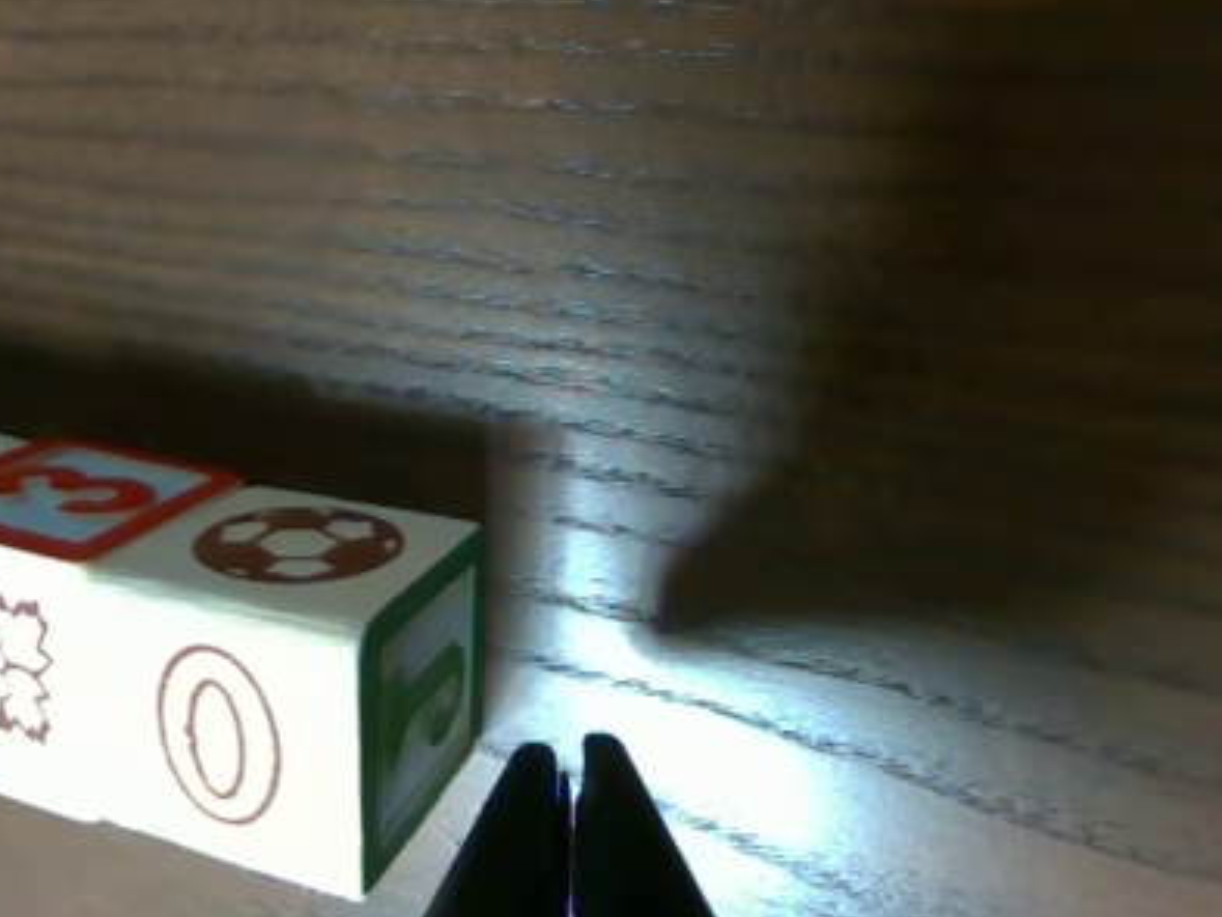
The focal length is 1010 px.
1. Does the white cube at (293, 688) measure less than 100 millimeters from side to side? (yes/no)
yes
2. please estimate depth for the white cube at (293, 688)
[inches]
Roughly 3.5 inches.
